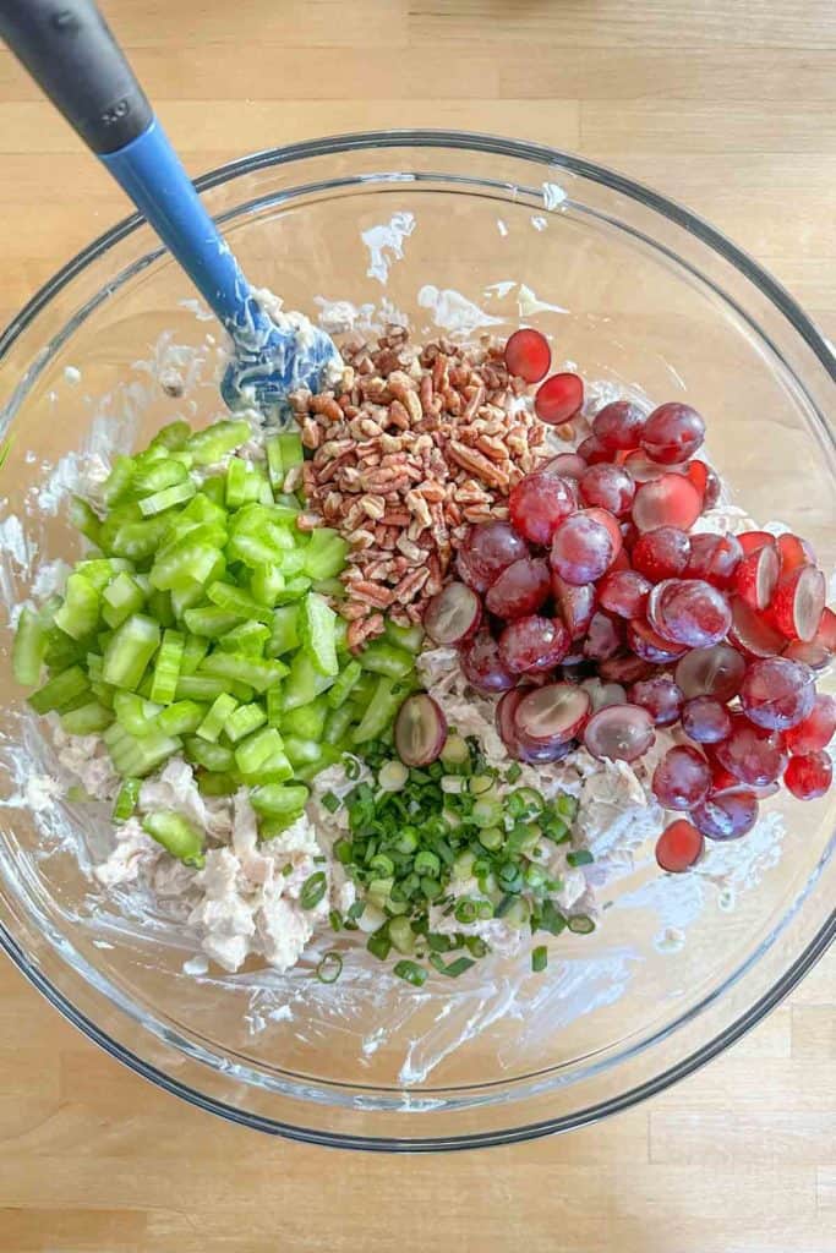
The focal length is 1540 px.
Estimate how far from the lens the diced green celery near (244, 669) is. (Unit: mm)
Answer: Looks like 408 millimeters.
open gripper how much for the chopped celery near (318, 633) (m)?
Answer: Just about 0.009 meters.
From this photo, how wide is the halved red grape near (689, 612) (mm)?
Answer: 17 millimeters wide.
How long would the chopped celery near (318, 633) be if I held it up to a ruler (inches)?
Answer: around 0.9 inches
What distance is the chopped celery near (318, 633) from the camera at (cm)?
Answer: That's 41.0 centimeters.
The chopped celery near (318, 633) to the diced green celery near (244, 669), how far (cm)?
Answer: Roughly 2.2 centimeters in a straight line.
